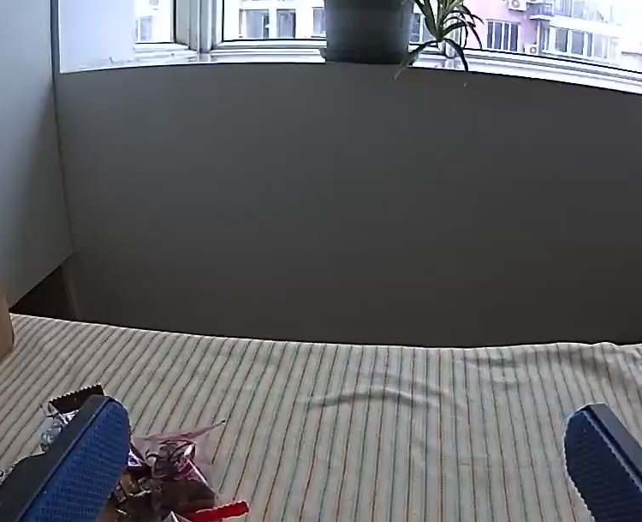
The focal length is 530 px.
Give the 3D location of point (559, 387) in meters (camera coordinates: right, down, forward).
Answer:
(0.166, 0.089, 0.335)

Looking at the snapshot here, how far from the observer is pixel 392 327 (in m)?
0.85

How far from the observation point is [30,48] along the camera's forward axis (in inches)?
26.25

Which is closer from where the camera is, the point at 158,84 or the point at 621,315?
the point at 158,84

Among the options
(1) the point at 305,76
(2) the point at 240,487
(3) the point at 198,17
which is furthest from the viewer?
(3) the point at 198,17

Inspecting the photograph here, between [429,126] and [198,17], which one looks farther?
[198,17]

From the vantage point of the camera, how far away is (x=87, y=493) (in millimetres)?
82

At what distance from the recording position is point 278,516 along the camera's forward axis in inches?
9.67

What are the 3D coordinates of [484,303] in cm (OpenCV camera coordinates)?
(26.3, 6.9, 82.0)

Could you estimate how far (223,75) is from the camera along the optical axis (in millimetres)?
722

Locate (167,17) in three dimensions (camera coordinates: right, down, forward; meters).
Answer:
(-0.433, -0.673, 1.315)

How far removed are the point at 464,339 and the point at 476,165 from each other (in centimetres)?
29.2

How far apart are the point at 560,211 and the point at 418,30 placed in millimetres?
355

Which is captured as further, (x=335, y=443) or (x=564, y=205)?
(x=564, y=205)

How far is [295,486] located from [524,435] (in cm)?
14.2

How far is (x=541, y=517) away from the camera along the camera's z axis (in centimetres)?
23.5

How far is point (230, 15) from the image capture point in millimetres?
1419

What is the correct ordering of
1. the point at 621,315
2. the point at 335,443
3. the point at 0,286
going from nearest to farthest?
the point at 335,443
the point at 0,286
the point at 621,315

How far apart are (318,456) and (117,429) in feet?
0.69

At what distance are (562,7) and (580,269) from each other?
0.96 metres

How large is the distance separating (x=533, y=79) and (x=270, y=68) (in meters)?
0.38

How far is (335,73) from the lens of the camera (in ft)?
2.32

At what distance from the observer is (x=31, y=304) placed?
83.8 cm
